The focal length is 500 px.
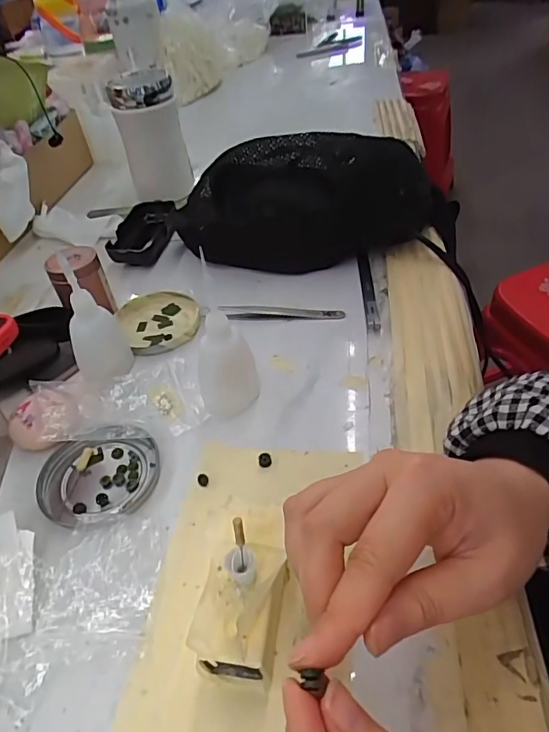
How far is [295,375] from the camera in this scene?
0.394 metres

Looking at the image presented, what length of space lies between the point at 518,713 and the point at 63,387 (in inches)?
13.30

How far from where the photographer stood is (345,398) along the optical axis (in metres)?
0.371

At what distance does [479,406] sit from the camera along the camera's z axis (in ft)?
1.002

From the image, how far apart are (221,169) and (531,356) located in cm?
72.9

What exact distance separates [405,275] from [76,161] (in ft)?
1.814

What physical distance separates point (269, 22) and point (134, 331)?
1144mm

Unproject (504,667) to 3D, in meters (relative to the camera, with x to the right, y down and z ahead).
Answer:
(0.108, 0.142, 0.235)

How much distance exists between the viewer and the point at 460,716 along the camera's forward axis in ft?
0.734

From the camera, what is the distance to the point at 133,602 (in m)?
0.271

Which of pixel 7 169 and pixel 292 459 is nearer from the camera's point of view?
pixel 292 459

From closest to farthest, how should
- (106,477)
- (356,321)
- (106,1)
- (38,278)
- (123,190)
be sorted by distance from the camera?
(106,477), (356,321), (38,278), (123,190), (106,1)

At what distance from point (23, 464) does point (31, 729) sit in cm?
16.5

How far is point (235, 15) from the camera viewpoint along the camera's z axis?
3.600 ft

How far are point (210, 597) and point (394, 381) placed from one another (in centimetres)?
20.6

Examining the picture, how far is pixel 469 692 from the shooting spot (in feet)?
0.756

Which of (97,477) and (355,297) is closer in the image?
(97,477)

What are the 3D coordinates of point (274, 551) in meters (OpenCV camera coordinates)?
(0.000, 0.095, 0.255)

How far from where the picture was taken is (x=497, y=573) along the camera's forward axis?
0.190m

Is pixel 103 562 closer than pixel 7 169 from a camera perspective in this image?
Yes

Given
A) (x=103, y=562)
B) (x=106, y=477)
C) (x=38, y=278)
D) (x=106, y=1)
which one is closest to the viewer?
(x=103, y=562)

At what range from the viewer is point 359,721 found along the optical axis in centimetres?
16.0

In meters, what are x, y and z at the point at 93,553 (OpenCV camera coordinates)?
(-0.102, 0.106, 0.282)
